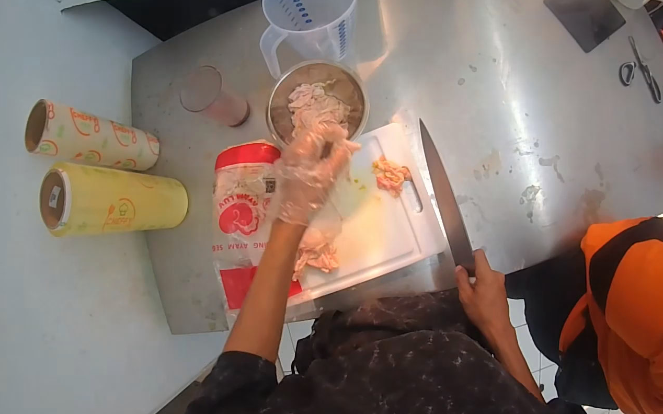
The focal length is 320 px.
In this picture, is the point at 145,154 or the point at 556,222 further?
the point at 145,154

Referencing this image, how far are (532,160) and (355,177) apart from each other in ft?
1.159

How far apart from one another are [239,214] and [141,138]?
284 millimetres

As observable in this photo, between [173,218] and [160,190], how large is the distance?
3.07 inches

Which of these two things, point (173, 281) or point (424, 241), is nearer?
point (424, 241)

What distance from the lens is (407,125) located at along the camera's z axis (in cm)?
56.5

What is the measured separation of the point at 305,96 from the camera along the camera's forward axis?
57.1cm

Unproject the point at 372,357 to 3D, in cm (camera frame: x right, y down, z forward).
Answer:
(4.7, 17.4, 33.9)

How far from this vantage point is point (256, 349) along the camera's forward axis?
13.51 inches

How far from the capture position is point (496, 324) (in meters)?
0.388

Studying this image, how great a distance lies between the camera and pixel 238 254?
1.789ft

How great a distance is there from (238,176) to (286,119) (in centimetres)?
13.7

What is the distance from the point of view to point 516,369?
0.349 meters

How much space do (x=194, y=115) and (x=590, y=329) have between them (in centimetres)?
86.5

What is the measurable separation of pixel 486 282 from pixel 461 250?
65 mm

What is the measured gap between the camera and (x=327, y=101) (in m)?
0.567

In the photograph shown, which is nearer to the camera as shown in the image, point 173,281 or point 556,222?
point 556,222

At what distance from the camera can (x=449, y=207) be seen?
0.446 m

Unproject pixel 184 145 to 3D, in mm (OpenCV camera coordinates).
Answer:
(-320, -132, 635)

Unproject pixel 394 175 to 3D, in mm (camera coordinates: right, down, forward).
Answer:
(110, -55, 555)

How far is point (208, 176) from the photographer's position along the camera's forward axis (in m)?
0.621
